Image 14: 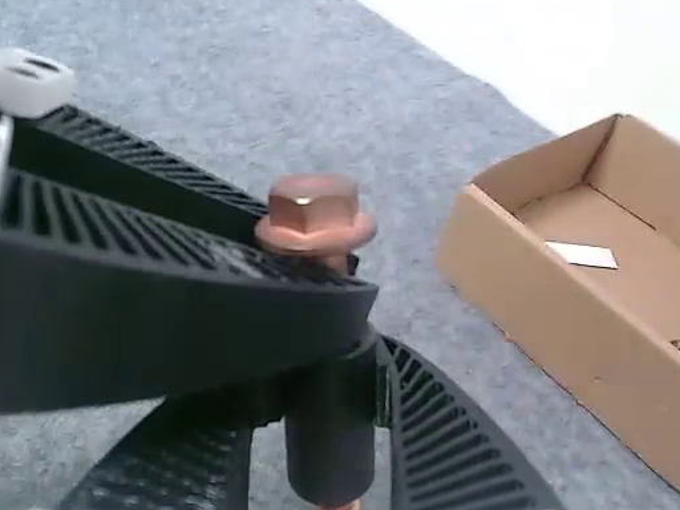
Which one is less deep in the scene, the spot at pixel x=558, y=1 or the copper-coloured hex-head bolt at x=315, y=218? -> The copper-coloured hex-head bolt at x=315, y=218.
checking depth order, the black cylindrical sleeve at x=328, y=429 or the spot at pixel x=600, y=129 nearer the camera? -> The black cylindrical sleeve at x=328, y=429.
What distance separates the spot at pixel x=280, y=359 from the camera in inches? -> About 3.7 inches.
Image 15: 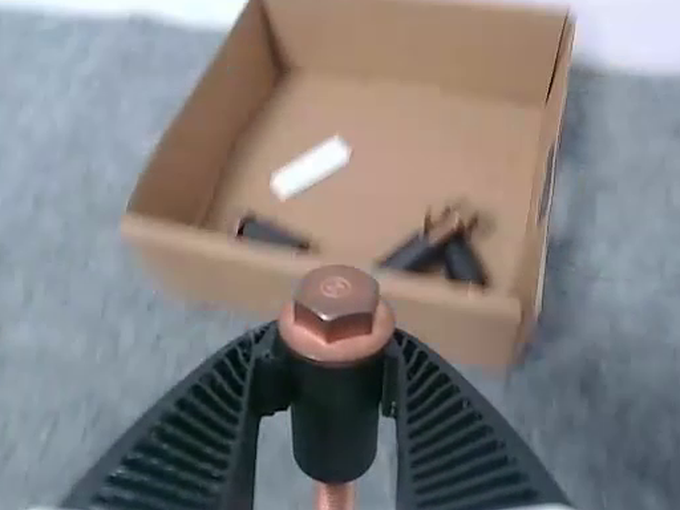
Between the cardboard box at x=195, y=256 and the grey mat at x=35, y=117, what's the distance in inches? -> About 9.2 inches.
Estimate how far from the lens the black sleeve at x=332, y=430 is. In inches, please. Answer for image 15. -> About 4.8 inches.
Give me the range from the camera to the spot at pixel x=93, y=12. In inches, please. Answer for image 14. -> About 20.6 inches.
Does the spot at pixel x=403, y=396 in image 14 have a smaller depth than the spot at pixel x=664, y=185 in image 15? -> Yes.
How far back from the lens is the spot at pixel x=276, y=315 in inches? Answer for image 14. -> About 3.6 inches.
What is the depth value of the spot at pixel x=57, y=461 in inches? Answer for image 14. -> About 10.3 inches.
